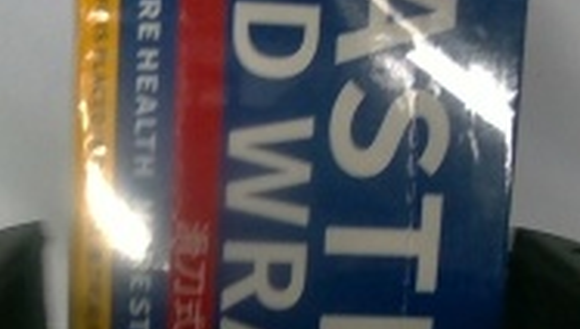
### Give the pixel coordinates of the box. Answer n/a if you can't see it.
x=324, y=100

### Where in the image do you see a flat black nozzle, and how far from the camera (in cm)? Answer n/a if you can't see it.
n/a

### Distance from the spot at x=26, y=240 to the spot at x=398, y=221? Round it.
5 cm or so.

### In this picture, how far from the camera is the spot at x=1, y=256? Round it.
8 cm.

